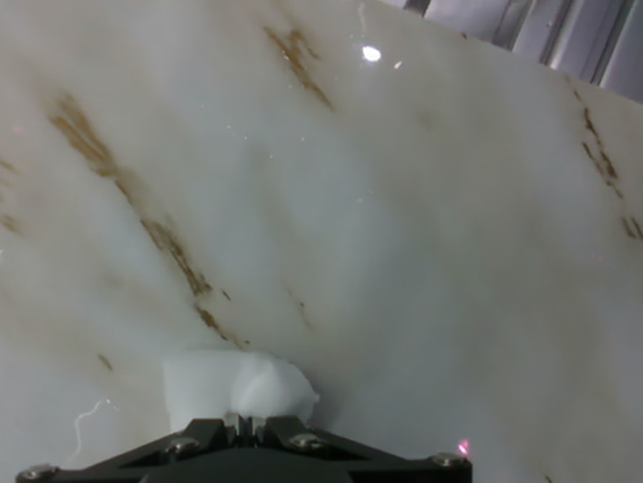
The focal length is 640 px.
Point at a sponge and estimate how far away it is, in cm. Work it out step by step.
Pixel: (220, 382)
Endpoints: (164, 392), (307, 381)
Size in the image = sqrt((307 - 164)^2 + (392 - 381)^2) = 143 px
Real size: about 6.0 cm
Depth = focal length * real size / size in the image = 640 * 6.0 / 143 = 26.9 cm
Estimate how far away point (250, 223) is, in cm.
27.1
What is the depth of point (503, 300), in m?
0.272
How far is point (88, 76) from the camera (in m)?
0.270
